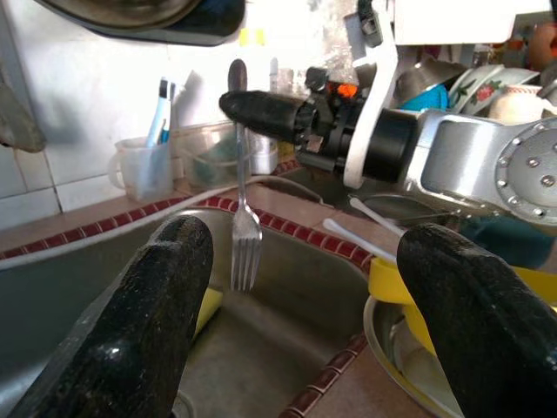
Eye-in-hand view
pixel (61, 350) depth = 2 in
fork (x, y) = (245, 234)
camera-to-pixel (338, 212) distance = 18 in
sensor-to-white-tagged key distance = No white-tagged key in view
